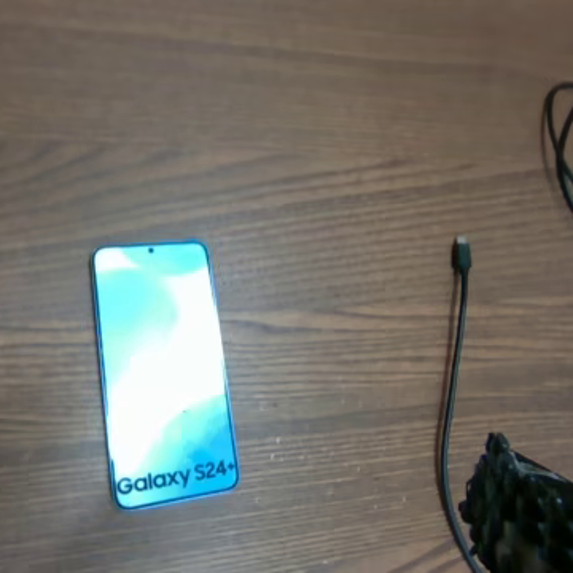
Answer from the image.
> Camera view: the phone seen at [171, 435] left or right of the gripper?
a) right
b) left
b) left
> In the direction the fingers point, how far is the phone ahead of the jaws?
a) 0.168 m
b) 0.393 m
c) 0.257 m
a) 0.168 m
